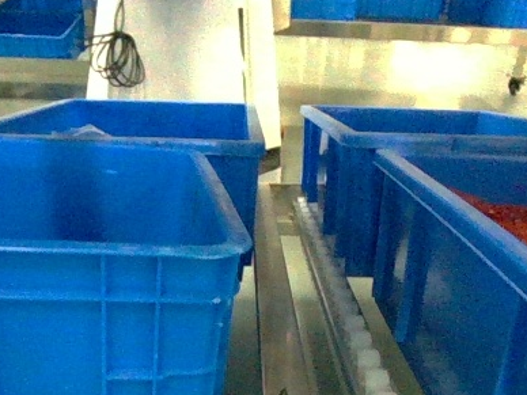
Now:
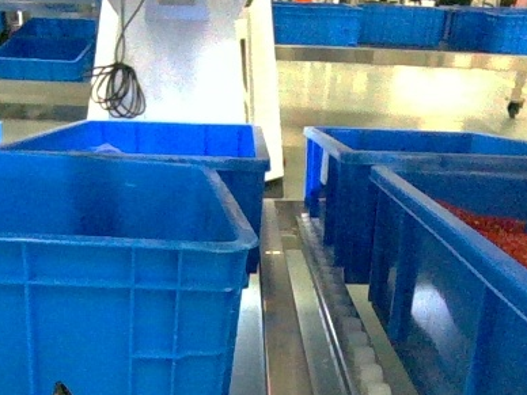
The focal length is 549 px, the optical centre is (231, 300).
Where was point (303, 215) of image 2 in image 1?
[300, 199]
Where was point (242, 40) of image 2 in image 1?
[240, 9]
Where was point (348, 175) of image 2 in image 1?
[350, 159]
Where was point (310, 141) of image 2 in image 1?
[307, 121]
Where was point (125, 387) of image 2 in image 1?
out of view
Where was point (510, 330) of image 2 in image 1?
out of view
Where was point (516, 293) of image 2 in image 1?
out of view
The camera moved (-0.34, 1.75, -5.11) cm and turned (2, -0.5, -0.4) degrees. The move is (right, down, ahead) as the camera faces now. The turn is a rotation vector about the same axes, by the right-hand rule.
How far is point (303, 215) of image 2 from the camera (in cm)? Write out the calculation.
Match in image 1: (300, 199)
Lens distortion: small
Without the rotation = (300, 199) rotated by (-2, 0.5, 0.4) degrees = (305, 219)
Shift in y = 219 - 215 = 4 px, too small to triangulate
Depth ~ 98.0 cm
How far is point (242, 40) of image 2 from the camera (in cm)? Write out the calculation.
Match in image 1: (240, 9)
Lens distortion: small
Without the rotation = (240, 9) rotated by (-2, 0.5, 0.4) degrees = (247, 33)
Shift in y = 33 - 40 = -7 px, too small to triangulate
Depth ~ 135.3 cm
